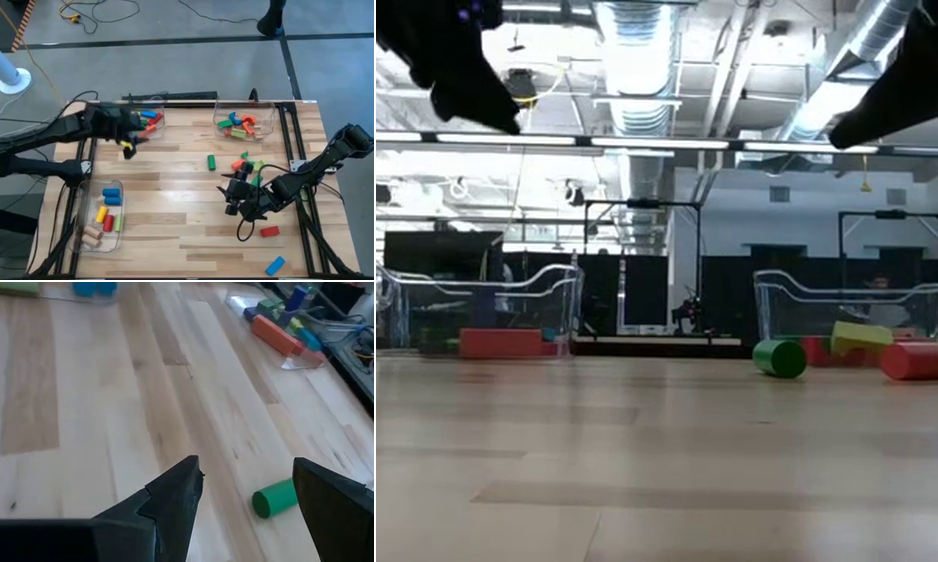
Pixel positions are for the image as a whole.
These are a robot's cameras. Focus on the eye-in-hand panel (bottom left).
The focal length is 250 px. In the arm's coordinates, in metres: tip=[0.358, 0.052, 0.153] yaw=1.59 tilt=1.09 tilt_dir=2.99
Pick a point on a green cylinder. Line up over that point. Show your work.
Green cylinder: pixel (274, 497)
Spot straight below the gripper: (183, 553)
Gap right in the picture ≈ 0.083 m
Gap up in the picture ≈ 0.053 m
Picture right, in the arm's axes = (cos(yaw), sin(yaw)) = (cos(1.59), sin(1.59)) = (-0.019, 1.000)
Picture up, in the arm's axes = (-sin(yaw), cos(yaw)) = (-1.000, -0.019)
Move = gap right × picture right + gap up × picture up = 0.083 × (-0.019, 1.000) + 0.053 × (-1.000, -0.019) = (-0.055, 0.082) m
New position = tip + move = (0.358, 0.052) + (-0.055, 0.082) = (0.303, 0.134) m
Length of the move = √((-0.055)² + 0.082²) = 0.099 m
Already lined up (within 0.02 m)? 0.099 ≥ 0.02, so no
